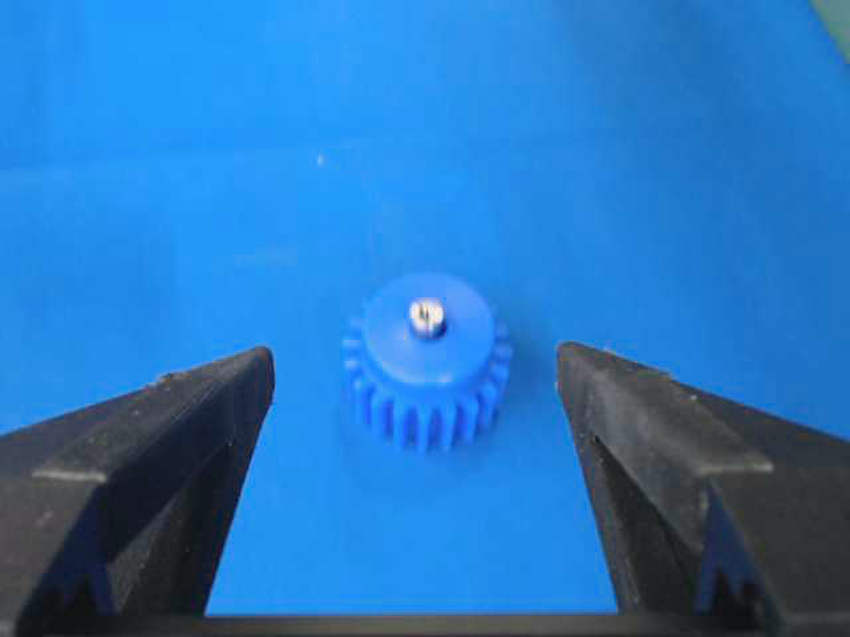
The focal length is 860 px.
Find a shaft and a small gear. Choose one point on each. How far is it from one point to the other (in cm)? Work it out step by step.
Shaft: at (425, 315), depth: about 30.9 cm
Small gear: at (425, 362), depth: about 30.5 cm
Difference in the image plane: about 1.7 cm
Depth difference = 30.9 - 30.5 = 0.4 cm
Straight-line distance = sqrt(difference in the image plane^2 + depth difference^2) = sqrt(1.7^2 + 0.4^2) = 1.7 cm
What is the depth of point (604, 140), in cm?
42.4
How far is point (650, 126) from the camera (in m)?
0.430
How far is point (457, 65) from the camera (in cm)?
45.1
